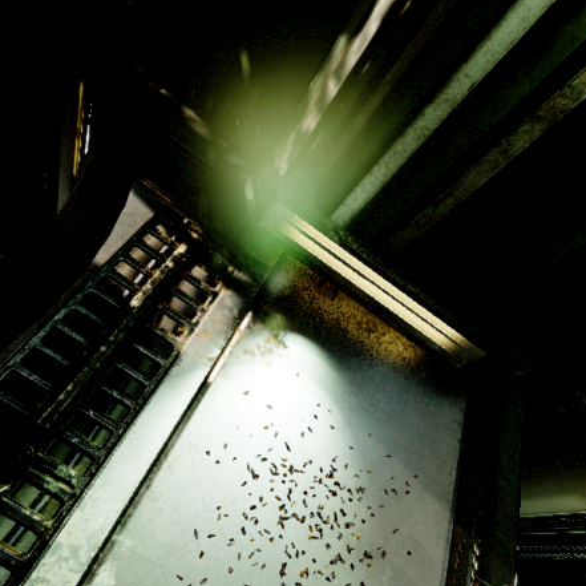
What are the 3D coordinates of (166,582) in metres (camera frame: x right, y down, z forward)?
(-0.50, 1.14, 1.62)

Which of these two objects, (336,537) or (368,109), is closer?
(336,537)

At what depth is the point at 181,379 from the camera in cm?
202

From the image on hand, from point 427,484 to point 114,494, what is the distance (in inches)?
66.5

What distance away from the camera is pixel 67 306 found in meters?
1.96

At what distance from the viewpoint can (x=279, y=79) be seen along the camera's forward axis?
2747mm

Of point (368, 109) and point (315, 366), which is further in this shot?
point (315, 366)

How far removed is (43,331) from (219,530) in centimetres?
118

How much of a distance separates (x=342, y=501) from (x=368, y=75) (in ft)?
6.75

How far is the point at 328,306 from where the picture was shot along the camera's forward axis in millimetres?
2733

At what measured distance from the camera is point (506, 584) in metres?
2.35

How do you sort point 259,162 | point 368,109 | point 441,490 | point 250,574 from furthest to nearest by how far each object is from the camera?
point 259,162 > point 441,490 > point 368,109 > point 250,574

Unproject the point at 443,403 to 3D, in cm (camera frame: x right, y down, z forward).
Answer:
(97, 72, 279)

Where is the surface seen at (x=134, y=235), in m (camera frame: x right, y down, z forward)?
(-0.87, -0.31, 2.30)

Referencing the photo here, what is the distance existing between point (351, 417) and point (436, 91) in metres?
1.68

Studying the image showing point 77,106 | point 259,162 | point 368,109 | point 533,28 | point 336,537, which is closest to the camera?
point 533,28

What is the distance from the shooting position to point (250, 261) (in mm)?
2573

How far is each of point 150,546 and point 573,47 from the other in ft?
8.17

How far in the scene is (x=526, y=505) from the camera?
4919 millimetres

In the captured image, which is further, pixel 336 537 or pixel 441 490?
pixel 441 490

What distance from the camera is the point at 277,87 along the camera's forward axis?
2779 millimetres

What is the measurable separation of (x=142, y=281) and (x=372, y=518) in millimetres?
1712

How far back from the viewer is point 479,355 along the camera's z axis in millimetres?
2806
